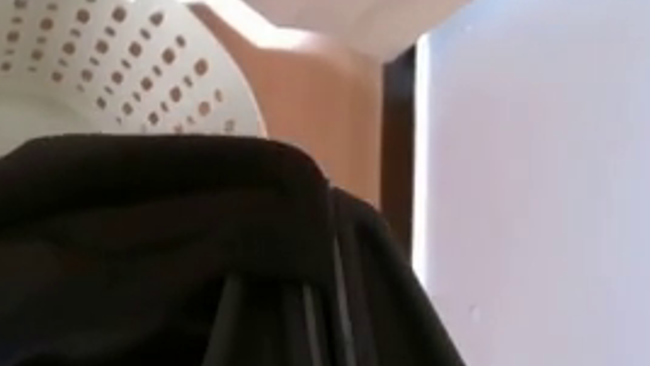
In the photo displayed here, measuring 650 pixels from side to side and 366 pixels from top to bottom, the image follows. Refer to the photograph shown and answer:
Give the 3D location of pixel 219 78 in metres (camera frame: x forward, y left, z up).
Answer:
(0.823, 0.111, 0.107)

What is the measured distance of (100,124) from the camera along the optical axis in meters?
1.01

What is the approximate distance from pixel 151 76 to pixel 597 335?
1.845 ft

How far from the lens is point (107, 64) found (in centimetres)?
91.9

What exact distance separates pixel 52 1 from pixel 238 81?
0.22m

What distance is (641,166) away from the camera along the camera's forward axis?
840 mm

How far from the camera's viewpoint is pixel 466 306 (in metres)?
1.03

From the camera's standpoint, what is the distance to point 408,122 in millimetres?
1236

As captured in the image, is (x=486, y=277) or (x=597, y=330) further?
(x=486, y=277)

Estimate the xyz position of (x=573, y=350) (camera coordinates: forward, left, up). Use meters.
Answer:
(0.858, -0.266, -0.182)

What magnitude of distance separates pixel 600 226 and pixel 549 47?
9.99 inches

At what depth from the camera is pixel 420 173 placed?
1186 mm

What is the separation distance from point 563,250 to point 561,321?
8.0 cm

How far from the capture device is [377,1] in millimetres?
1169

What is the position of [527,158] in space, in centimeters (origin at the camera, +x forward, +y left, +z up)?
(99.8, -24.7, 2.7)

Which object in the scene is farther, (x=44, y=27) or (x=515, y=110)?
(x=515, y=110)

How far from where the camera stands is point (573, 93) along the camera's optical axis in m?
0.95

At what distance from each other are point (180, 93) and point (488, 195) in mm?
422

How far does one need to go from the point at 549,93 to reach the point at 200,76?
1.407 feet

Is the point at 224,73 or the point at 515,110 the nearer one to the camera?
the point at 224,73

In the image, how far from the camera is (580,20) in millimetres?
965
